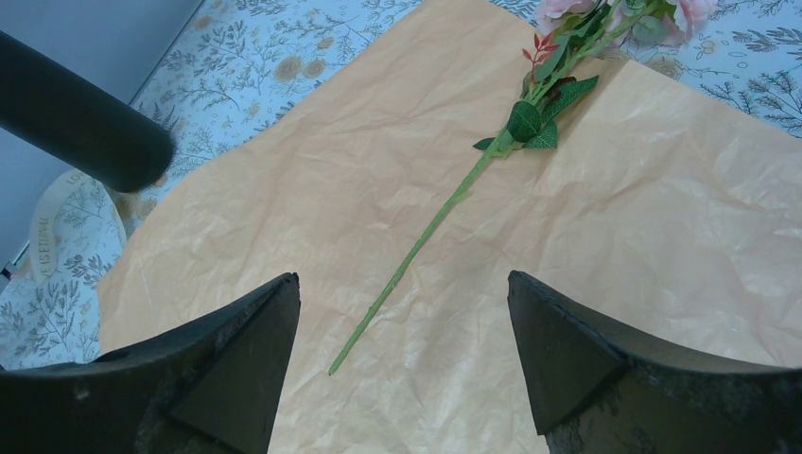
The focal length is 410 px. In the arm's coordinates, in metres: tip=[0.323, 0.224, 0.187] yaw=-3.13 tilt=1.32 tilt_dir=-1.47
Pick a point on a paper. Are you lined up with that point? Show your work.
Paper: pixel (647, 218)
Where the gripper would land if lowered straight down: (483, 349)
Error right in the image ~ 0.121 m
Error up in the image ~ 0.077 m
Image right, in the arm's axes = (cos(yaw), sin(yaw)) = (cos(-3.13), sin(-3.13)) = (-1.000, -0.012)
Image up, in the arm's axes = (-sin(yaw), cos(yaw)) = (0.012, -1.000)
Move = error right * image right + error up * image up = 0.121 * (-1.000, -0.012) + 0.077 * (0.012, -1.000) = (-0.120, -0.078) m
Goal = tip + move = (0.323, 0.224) + (-0.120, -0.078) = (0.203, 0.146) m
Distance to move = sqrt((-0.120)**2 + (-0.078)**2) = 0.143 m
Lined up (within 0.02 m)? 0.143 >= 0.02, so no
